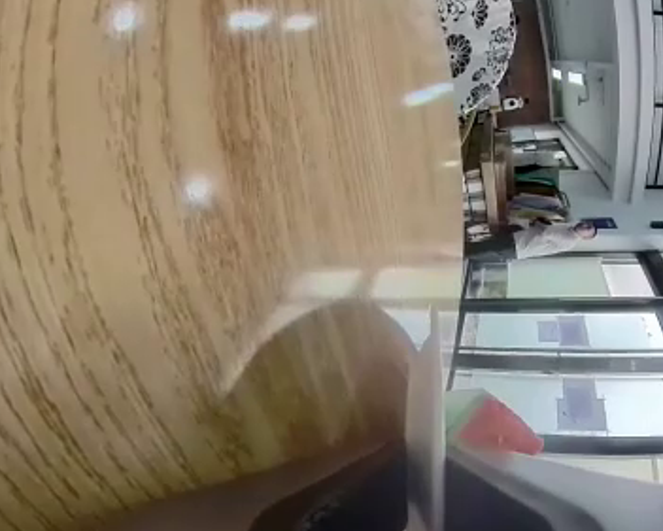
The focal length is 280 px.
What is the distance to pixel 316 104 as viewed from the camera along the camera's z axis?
0.303 feet

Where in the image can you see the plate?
(425,441)

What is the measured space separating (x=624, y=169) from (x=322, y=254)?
4.644m

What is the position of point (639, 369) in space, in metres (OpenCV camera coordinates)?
(2.581, 0.856, 1.398)

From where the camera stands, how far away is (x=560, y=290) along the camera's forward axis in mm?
2417

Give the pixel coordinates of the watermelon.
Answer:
(497, 429)

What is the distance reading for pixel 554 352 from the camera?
2014 millimetres

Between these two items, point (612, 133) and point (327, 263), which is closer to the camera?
point (327, 263)

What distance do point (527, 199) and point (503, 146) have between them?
694 millimetres

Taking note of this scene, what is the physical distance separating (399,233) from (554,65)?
655.9 cm

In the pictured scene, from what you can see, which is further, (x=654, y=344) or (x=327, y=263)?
(x=654, y=344)

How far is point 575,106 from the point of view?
3588 mm

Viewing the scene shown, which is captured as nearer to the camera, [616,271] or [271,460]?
[271,460]

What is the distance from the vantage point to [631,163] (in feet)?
7.657

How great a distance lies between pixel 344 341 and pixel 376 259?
0.041 metres

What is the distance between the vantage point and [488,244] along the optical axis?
277.0 centimetres

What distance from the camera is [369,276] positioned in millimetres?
119

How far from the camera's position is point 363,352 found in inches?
4.35

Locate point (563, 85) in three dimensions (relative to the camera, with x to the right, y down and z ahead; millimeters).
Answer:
(4010, -3631, 3788)
